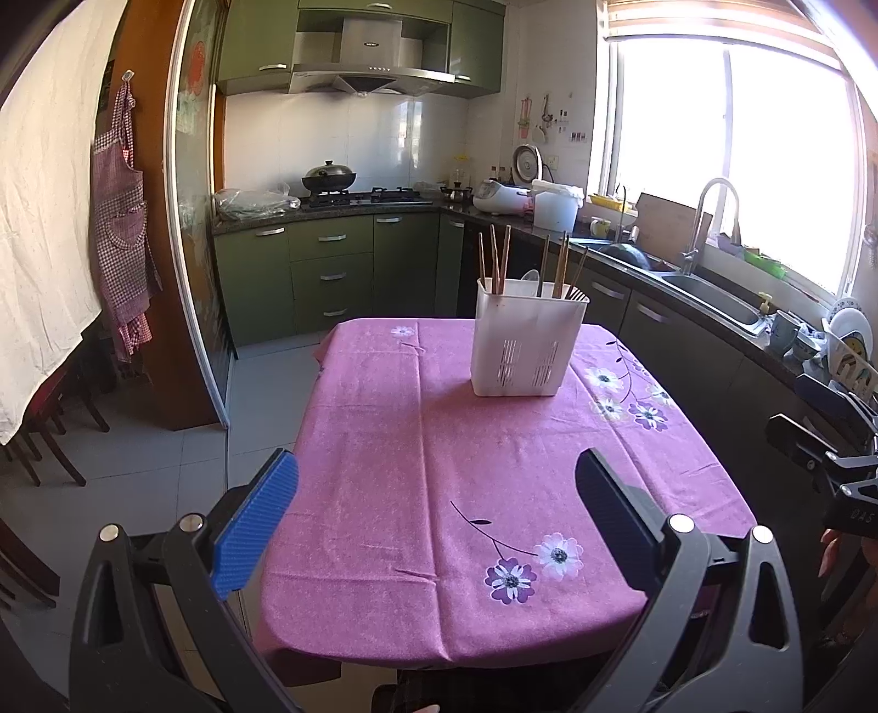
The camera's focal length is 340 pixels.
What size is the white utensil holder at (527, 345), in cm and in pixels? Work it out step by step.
Actual size ≈ 16.4 cm
Endpoints: (523, 395), (533, 281)
Apparent size = √((533 - 523)² + (395 - 281)²) = 114 px
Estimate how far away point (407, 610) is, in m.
0.225
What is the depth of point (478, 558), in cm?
27.2
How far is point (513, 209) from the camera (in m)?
1.555
